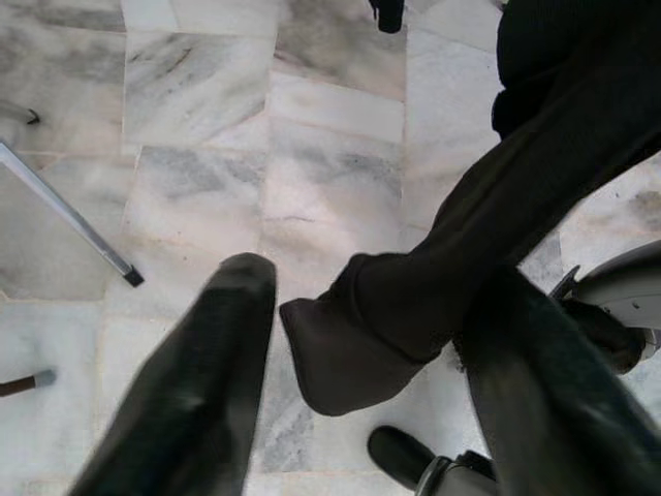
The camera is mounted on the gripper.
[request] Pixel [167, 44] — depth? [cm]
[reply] 98.2
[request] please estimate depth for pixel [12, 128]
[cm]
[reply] 89.5
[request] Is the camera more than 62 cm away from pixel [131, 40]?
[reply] Yep
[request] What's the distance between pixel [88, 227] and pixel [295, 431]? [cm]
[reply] 48.8
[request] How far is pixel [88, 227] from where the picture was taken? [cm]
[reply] 69.8
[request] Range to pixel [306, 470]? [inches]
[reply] 27.1
